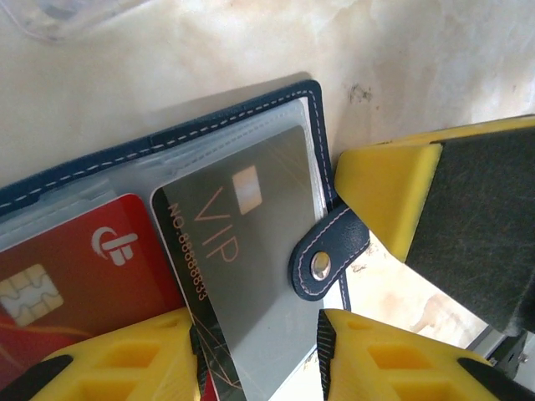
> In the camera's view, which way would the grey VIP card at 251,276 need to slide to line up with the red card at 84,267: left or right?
left
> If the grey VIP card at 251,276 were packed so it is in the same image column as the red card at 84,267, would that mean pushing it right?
no
